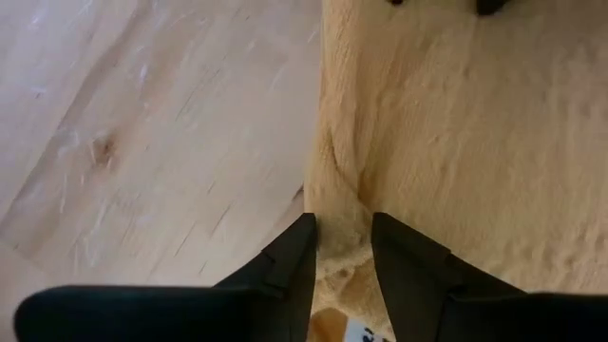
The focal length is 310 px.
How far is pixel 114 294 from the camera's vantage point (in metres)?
0.035

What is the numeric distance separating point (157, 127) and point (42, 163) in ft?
0.243

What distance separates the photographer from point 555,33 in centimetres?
13.7

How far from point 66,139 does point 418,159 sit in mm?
191

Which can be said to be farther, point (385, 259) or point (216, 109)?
point (216, 109)

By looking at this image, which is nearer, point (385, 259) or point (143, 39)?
point (385, 259)

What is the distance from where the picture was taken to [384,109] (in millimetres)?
138

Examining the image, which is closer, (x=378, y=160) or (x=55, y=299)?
(x=55, y=299)

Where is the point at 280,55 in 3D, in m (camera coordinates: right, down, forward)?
(-0.013, -0.061, 0.157)

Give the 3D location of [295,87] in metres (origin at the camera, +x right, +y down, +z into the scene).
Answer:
(-0.006, -0.044, 0.158)

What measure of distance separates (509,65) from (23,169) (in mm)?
264

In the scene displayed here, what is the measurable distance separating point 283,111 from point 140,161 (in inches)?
3.35

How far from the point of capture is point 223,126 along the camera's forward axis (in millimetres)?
164

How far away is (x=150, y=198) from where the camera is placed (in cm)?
17.1

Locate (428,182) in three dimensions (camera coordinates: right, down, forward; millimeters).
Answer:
(56, 4, 140)

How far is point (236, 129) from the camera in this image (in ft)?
0.537

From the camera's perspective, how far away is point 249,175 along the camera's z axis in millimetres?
165

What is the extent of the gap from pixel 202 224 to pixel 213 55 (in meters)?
0.091

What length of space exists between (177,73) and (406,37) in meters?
0.118

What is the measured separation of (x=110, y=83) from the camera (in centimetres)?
16.8

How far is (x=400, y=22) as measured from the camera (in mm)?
137

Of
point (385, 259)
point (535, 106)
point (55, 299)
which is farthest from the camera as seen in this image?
point (535, 106)

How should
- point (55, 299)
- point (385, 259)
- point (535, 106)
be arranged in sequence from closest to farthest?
point (55, 299), point (385, 259), point (535, 106)
